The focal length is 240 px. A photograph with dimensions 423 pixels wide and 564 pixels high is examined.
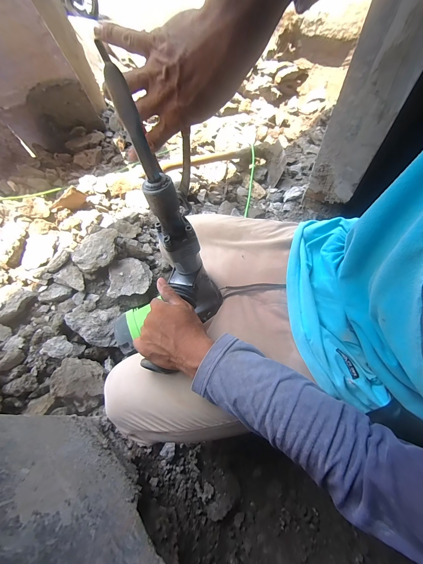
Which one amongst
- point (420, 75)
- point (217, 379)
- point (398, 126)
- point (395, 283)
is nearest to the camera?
point (395, 283)

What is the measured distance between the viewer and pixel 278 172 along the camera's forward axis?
3.225 ft

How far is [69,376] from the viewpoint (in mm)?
553

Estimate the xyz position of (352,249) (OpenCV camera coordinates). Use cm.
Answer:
(18.8, -4.3, 31.8)

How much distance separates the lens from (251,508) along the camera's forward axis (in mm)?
521

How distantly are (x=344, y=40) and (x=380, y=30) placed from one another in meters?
1.49

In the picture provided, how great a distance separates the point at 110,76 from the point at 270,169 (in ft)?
3.10

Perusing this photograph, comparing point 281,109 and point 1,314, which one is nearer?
point 1,314

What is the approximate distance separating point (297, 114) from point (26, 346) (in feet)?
5.35

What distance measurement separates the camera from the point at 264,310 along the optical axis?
441 mm

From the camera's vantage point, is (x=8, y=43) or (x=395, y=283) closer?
(x=395, y=283)

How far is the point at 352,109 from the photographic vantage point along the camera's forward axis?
0.57 m

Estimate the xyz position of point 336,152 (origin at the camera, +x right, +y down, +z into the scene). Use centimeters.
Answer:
(34.5, -35.9, 65.8)

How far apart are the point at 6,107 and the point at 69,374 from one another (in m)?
1.31

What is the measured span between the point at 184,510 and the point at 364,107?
979mm

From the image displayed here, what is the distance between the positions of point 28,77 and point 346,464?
1.60 m

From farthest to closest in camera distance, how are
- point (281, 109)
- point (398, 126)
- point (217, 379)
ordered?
point (281, 109), point (398, 126), point (217, 379)

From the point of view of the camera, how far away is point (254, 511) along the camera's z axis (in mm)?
517

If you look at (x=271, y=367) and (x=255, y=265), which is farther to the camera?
(x=255, y=265)

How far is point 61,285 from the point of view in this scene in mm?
644

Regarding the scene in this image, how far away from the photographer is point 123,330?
506 millimetres

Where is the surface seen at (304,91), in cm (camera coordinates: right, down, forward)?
(56.2, -115.3, 144.1)

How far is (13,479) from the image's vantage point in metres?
0.26
